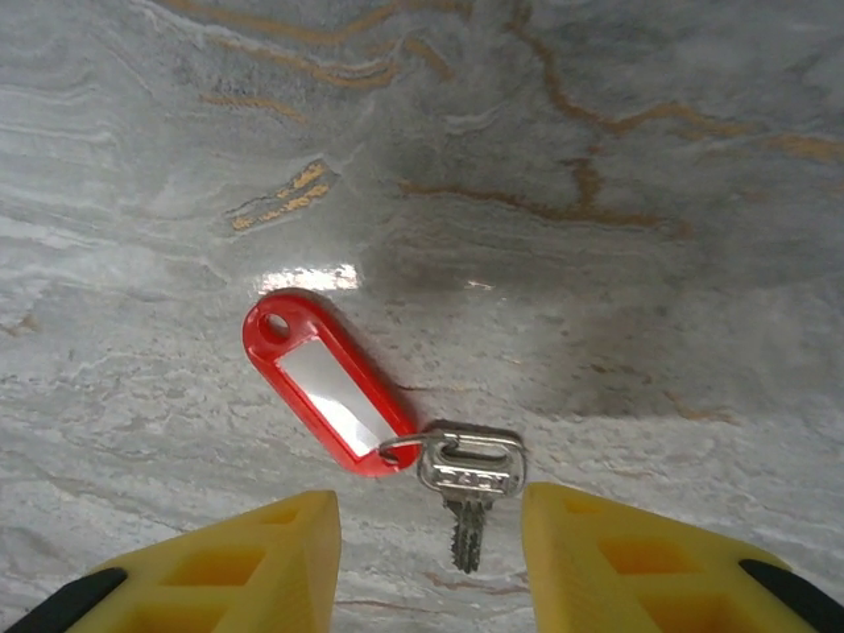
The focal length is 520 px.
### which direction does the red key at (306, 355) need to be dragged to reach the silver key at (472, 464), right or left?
Right

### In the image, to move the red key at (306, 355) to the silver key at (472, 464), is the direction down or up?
Down

